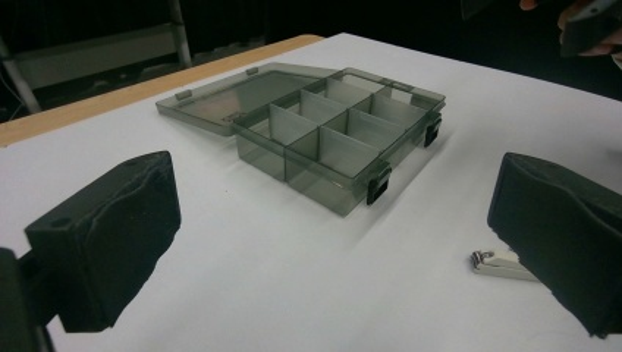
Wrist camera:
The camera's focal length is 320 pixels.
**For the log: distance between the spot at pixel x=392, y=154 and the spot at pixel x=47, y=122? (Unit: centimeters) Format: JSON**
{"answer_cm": 40.8}

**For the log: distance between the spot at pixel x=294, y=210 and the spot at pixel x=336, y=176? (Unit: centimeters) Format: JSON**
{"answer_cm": 5.0}

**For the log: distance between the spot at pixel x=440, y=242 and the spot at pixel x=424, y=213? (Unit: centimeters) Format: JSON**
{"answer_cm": 3.1}

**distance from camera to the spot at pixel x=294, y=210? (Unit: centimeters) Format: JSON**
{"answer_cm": 26.1}

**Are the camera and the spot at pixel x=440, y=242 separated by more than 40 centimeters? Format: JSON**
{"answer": false}

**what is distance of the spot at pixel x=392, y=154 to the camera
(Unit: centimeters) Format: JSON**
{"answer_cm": 27.6}

